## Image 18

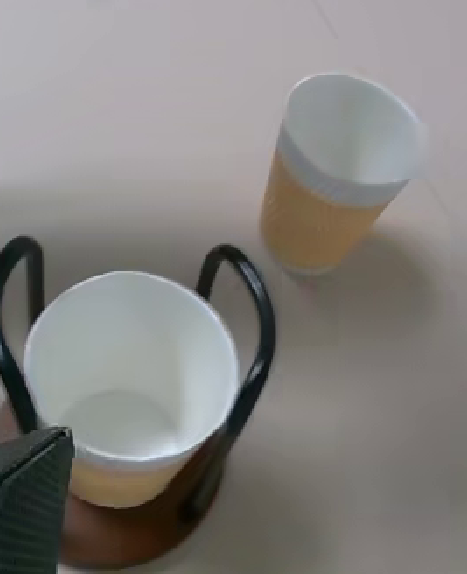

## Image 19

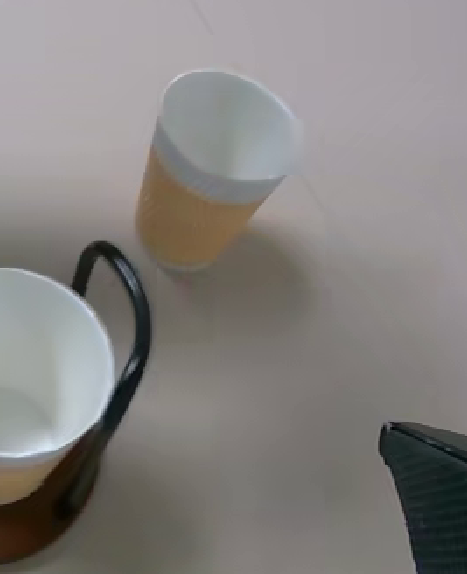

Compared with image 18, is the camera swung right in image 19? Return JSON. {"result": "yes"}
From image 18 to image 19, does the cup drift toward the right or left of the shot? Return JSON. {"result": "left"}
